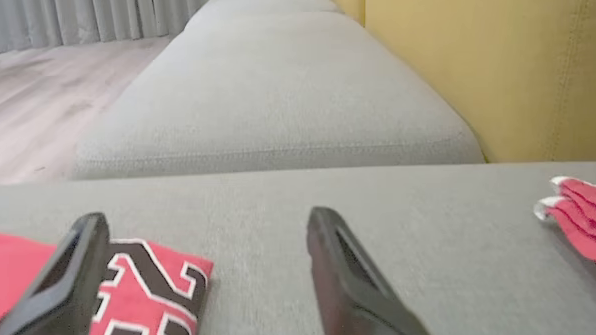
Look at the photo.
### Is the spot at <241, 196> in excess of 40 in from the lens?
No.

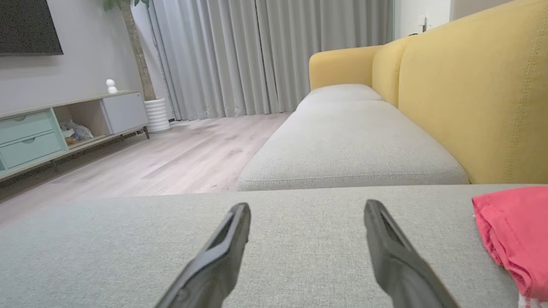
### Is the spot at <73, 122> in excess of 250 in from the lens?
No.

